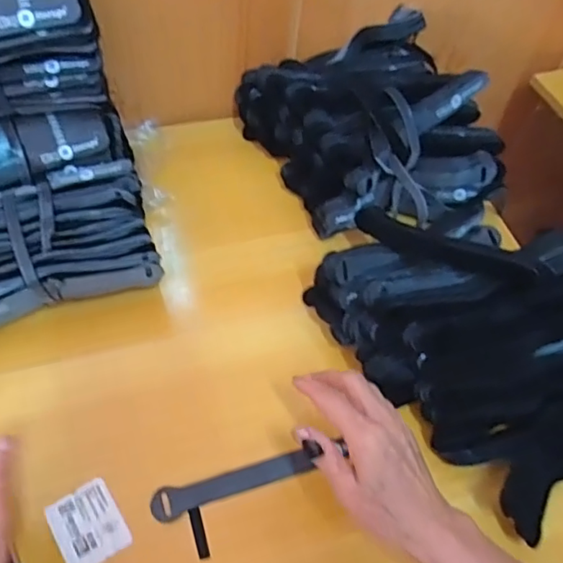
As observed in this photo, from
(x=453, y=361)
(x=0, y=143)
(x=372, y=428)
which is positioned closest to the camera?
(x=372, y=428)

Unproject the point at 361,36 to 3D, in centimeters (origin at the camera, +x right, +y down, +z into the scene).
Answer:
(9.7, -29.7, 66.2)

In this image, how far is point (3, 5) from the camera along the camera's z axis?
0.445 metres

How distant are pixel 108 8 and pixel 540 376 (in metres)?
0.538

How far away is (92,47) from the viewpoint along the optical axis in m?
0.480

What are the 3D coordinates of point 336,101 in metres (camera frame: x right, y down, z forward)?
(0.059, -0.194, 0.586)

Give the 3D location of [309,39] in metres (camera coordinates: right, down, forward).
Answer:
(0.033, -0.287, 0.646)

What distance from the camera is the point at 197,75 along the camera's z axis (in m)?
0.636

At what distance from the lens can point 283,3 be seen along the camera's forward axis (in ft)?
1.977

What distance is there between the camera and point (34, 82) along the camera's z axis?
49.0 cm

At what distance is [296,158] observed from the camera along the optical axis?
61.9cm

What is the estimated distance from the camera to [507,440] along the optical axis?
0.473 meters

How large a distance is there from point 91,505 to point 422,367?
293 millimetres

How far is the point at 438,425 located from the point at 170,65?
476 mm

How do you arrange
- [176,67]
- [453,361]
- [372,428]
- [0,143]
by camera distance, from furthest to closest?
[176,67] → [0,143] → [453,361] → [372,428]

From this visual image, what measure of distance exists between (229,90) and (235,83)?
0.012 m

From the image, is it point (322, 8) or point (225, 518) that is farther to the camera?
point (322, 8)

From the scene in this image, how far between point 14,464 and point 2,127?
31.3cm

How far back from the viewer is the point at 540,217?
41.58 inches

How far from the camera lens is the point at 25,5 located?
1.458ft

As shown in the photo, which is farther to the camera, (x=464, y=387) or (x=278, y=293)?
(x=278, y=293)

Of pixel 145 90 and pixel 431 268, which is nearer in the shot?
pixel 431 268

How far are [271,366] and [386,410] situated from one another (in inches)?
6.03
